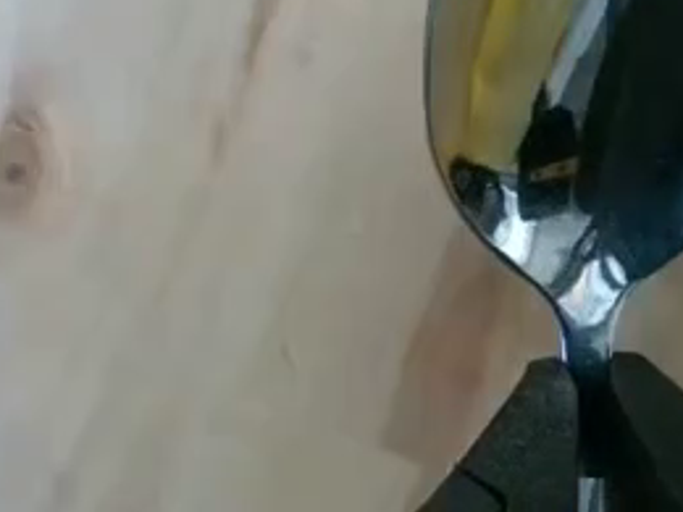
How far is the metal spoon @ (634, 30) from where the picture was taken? About 8.8 centimetres.
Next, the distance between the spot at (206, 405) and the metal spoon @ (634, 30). About 8.0 centimetres.
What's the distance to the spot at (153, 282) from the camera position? About 12.7 centimetres.
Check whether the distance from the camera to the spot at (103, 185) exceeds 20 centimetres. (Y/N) N.
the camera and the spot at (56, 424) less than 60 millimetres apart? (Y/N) N.
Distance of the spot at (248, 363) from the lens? About 12.6 centimetres.
